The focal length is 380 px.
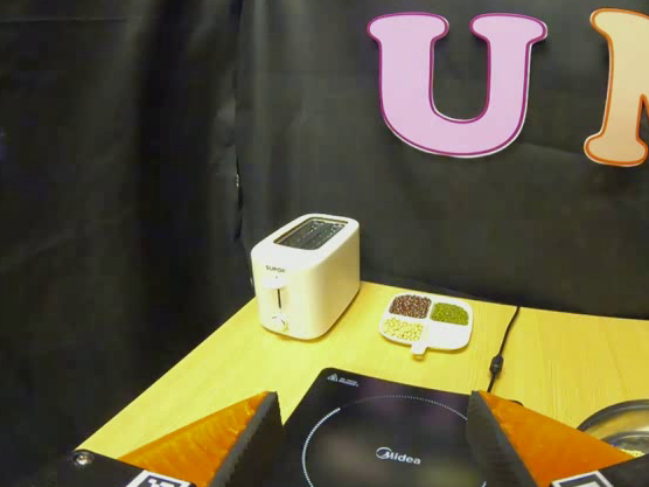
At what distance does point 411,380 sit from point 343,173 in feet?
1.378

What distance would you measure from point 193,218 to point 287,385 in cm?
41.5

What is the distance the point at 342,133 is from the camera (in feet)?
2.103

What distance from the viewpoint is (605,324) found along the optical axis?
516mm

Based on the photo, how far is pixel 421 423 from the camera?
334 mm

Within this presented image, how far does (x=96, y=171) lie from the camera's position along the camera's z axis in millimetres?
504

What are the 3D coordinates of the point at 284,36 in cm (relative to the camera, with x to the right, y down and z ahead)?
(-9.0, -44.4, 60.9)

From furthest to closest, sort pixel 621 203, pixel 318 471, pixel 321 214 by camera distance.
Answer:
pixel 321 214 > pixel 621 203 > pixel 318 471

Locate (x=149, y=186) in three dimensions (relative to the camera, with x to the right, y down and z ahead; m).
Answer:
(-0.311, -0.111, 0.601)

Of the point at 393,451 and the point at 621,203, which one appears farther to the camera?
the point at 621,203

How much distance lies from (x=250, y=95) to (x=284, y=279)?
1.430ft

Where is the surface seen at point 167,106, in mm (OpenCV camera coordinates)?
(-291, -273, 590)

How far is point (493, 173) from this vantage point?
1.832 feet

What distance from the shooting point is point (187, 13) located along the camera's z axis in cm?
55.0

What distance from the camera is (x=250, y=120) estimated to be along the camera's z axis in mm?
701

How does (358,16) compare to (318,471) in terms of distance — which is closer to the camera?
(318,471)

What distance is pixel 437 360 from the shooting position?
0.490 metres

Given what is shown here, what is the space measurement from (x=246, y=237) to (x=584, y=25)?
817 mm

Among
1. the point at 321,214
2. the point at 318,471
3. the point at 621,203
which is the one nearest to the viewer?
the point at 318,471

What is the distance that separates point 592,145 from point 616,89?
11.9 cm

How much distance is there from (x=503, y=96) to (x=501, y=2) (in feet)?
0.622

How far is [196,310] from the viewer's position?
0.735m

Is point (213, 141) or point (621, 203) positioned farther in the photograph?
point (213, 141)
